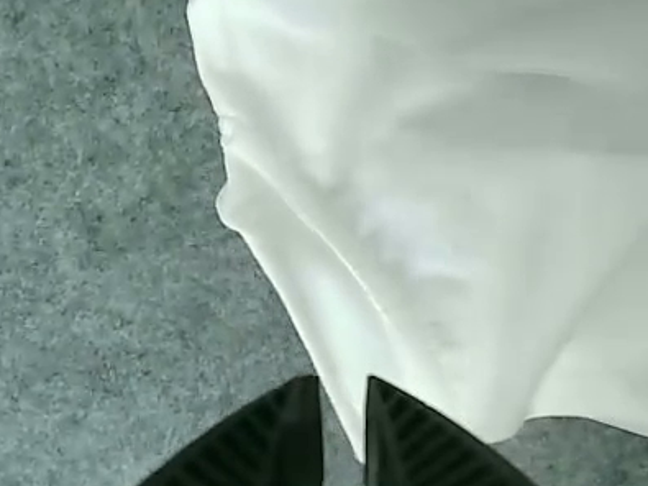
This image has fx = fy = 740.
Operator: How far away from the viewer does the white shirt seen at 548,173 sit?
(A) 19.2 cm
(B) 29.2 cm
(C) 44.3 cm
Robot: A
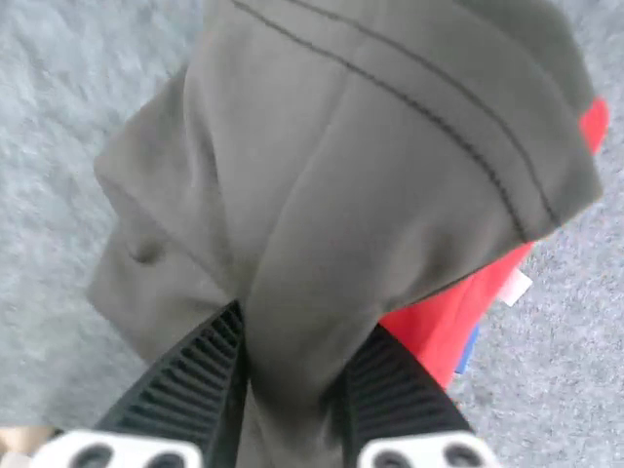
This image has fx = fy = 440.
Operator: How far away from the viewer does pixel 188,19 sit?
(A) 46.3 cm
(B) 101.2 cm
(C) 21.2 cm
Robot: C
